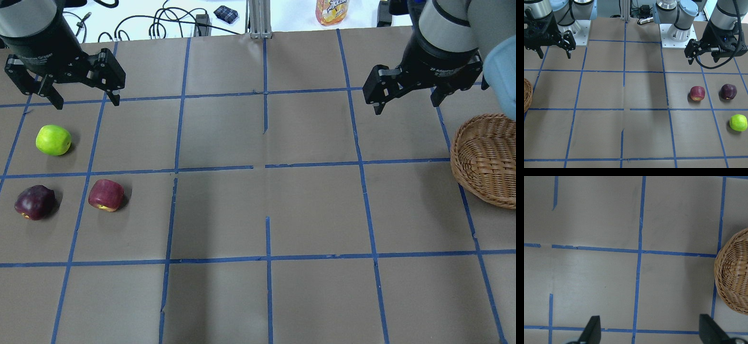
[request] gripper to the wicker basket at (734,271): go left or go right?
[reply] right
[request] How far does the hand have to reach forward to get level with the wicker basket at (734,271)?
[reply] 32.1 cm
